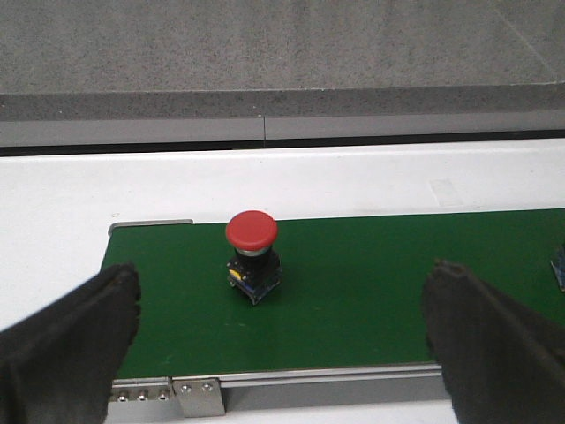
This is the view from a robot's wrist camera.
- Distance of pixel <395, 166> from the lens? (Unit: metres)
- 0.585 metres.
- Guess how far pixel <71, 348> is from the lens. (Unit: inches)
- 3.1 inches.
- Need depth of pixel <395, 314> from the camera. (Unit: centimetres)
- 35.2 centimetres.
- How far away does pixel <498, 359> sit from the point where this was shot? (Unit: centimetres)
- 8.0 centimetres.
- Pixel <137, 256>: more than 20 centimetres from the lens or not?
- Yes.
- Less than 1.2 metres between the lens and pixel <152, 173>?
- Yes.
